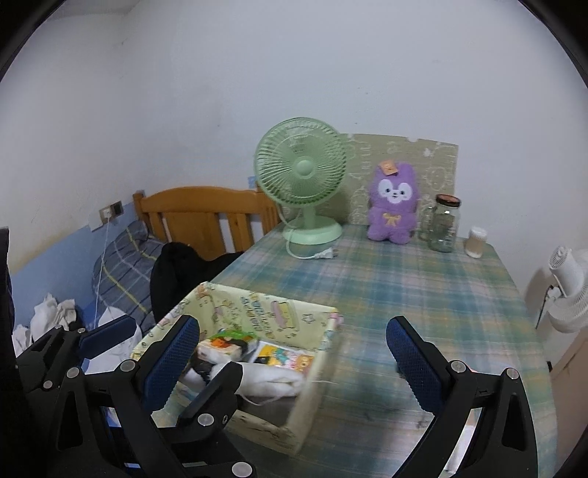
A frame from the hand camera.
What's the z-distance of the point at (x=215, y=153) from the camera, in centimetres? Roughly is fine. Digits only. 77
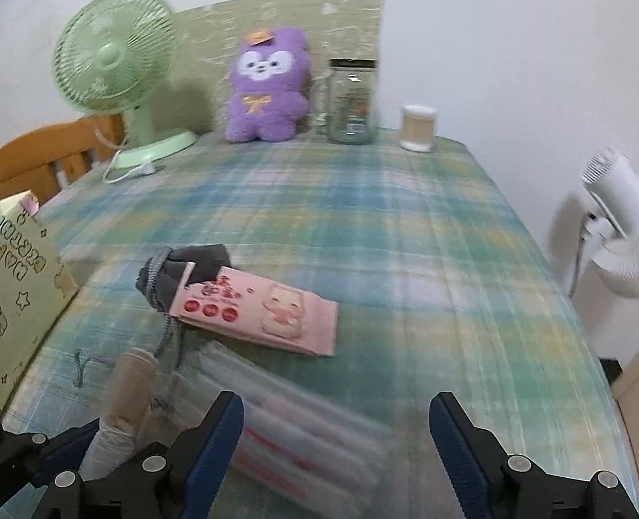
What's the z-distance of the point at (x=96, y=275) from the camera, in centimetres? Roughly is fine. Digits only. 24
